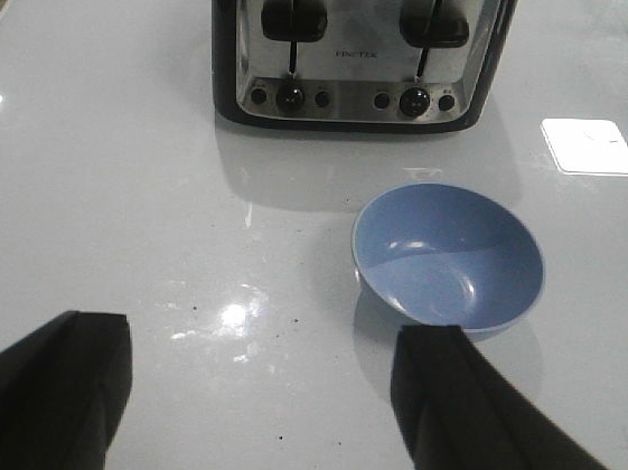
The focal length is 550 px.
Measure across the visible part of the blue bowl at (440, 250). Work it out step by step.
Physical size: about 13.1 cm
Edge pixels: (352, 237), (542, 276)
Size in pixels = sqrt((542 - 352)^2 + (276 - 237)^2) = 194 px
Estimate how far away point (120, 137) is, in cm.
54.6
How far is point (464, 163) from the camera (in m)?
0.528
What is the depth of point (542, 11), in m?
0.708
